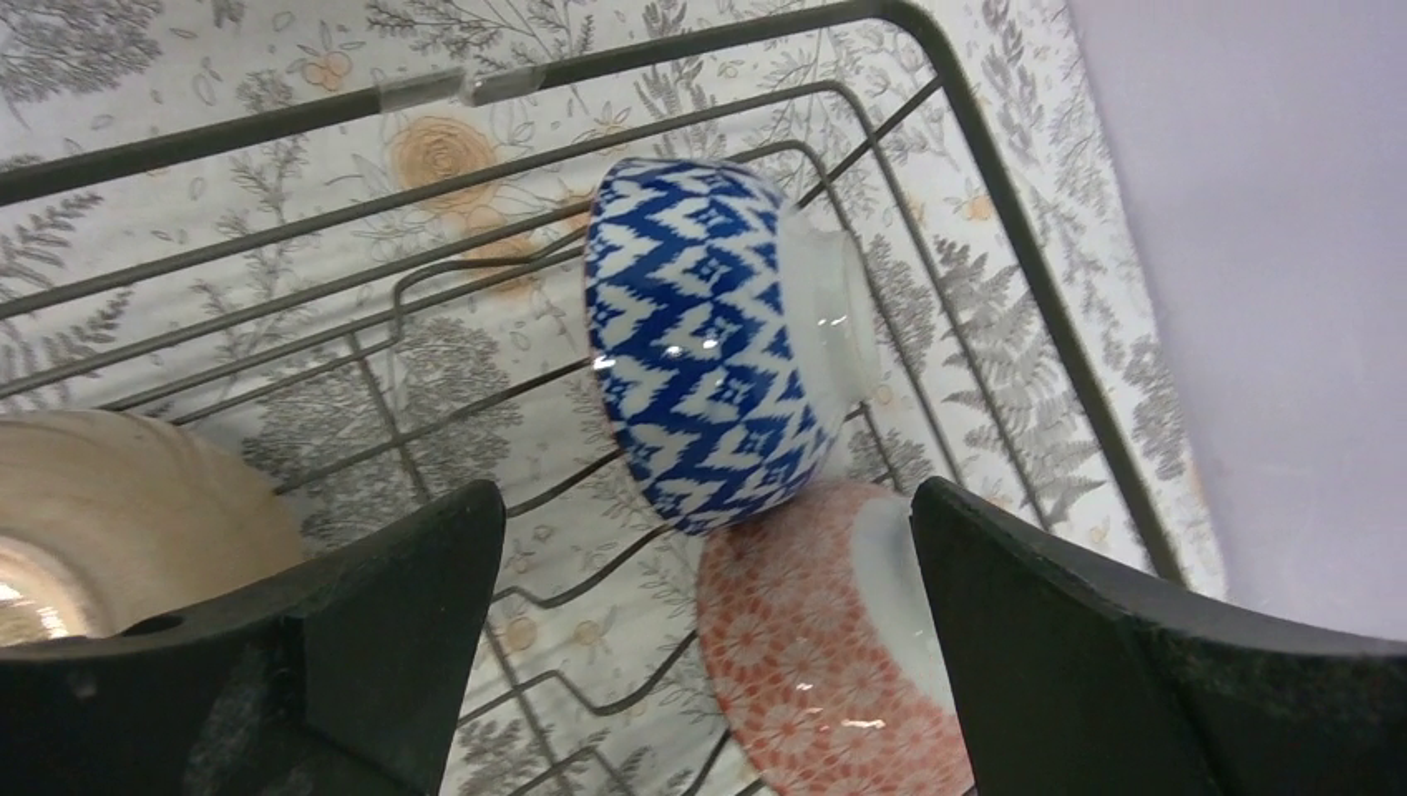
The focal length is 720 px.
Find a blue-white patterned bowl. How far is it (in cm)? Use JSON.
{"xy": [730, 327], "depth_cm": 16.8}
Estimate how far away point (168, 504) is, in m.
0.157
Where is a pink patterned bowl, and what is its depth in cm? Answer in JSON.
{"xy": [823, 659], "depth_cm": 19.1}
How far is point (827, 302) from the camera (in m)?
0.185
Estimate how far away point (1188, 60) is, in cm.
36.9
